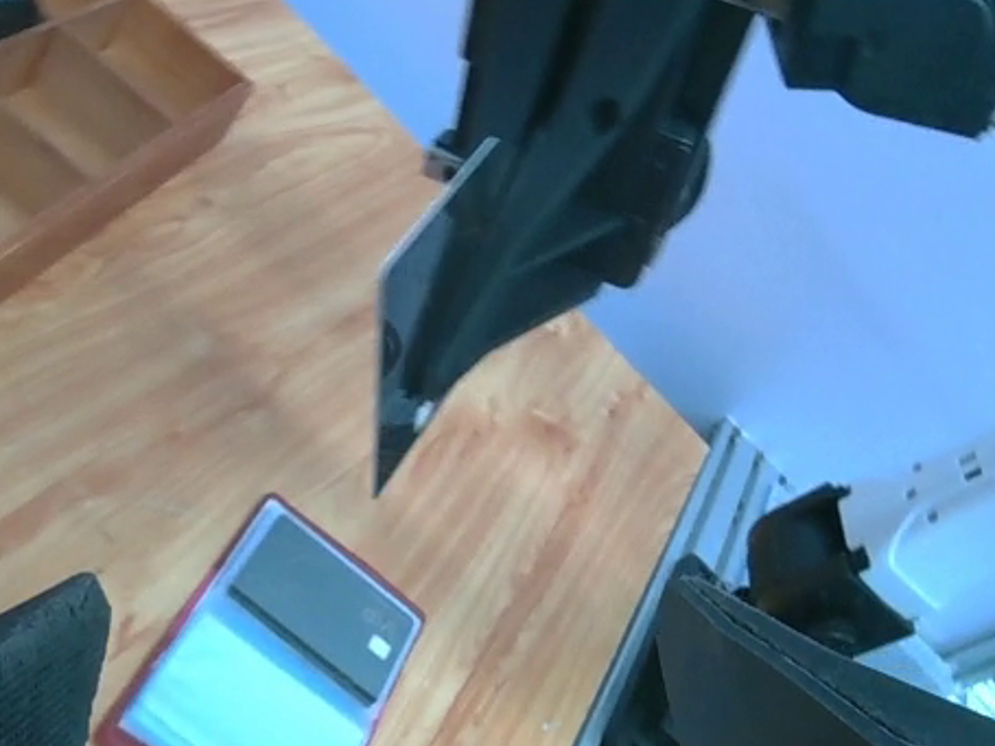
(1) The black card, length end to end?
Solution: 8.6 cm
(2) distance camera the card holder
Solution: 38.5 cm
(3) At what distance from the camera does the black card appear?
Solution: 43.9 cm
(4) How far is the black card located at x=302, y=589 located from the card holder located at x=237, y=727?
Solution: 7.6 cm
